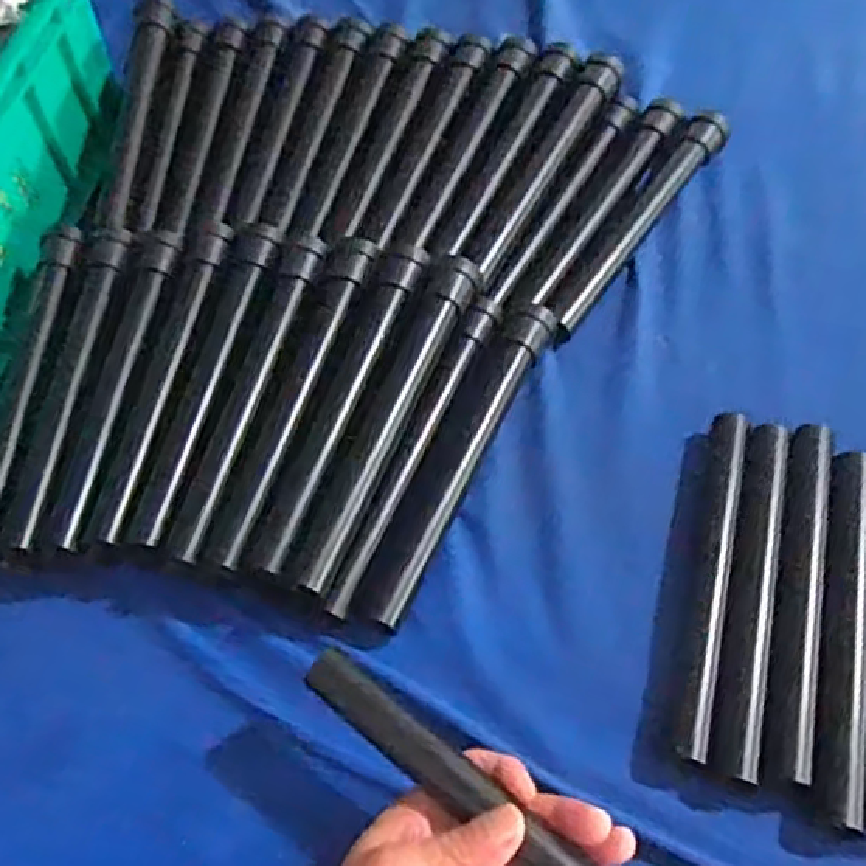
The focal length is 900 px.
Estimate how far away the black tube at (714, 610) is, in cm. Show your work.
Endpoints: (730, 414), (691, 762)
Physical size ≈ 20.2 cm
Size in pixels = sqrt((730 - 691)^2 + (762 - 414)^2) = 350 px
Depth = focal length * physical size / size in pixels = 900 * 20.2 / 350 = 51.9 cm
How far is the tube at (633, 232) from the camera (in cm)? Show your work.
Endpoints: (718, 115), (556, 317)
Physical size ≈ 19.5 cm
Size in pixels = sqrt((718 - 556)^2 + (317 - 115)^2) = 259 px
Depth = focal length * physical size / size in pixels = 900 * 19.5 / 259 = 67.8 cm
